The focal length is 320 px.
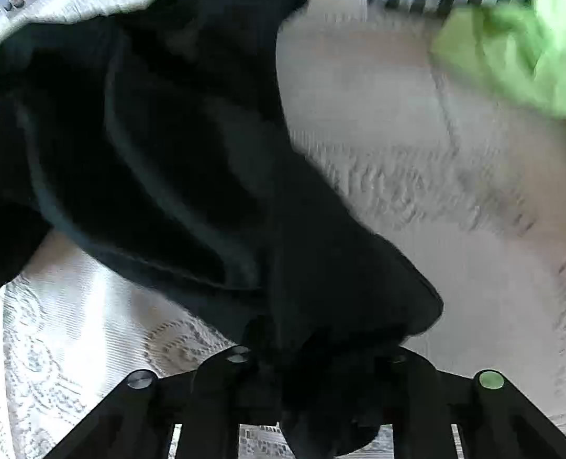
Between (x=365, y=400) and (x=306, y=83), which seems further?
(x=306, y=83)

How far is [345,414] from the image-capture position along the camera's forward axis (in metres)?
0.077

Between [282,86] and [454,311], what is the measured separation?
14.4cm

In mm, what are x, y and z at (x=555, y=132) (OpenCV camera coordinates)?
(153, -53, 126)

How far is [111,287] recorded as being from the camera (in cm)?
15.1

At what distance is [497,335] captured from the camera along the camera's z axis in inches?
4.35

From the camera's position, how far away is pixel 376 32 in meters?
0.166

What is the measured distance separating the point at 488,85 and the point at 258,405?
189 mm

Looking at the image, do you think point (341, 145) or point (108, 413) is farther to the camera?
point (341, 145)

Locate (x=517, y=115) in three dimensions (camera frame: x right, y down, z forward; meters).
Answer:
(0.128, -0.062, 0.134)

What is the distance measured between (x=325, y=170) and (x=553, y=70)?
141 mm

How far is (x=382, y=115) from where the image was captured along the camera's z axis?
150 millimetres

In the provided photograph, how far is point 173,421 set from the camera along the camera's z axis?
0.070 meters

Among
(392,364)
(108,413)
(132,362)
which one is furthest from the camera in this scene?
(132,362)

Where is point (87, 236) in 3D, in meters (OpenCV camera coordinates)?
(-0.084, 0.004, 0.119)

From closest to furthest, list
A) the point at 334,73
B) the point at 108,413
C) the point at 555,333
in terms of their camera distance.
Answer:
the point at 108,413 → the point at 555,333 → the point at 334,73

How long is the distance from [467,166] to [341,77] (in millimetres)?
83

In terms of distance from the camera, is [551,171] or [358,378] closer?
[358,378]

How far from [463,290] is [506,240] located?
0.106 feet

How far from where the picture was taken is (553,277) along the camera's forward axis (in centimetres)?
11.0

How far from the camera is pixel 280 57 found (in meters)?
0.172

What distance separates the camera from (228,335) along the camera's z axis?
128mm

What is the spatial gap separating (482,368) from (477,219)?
0.067 metres
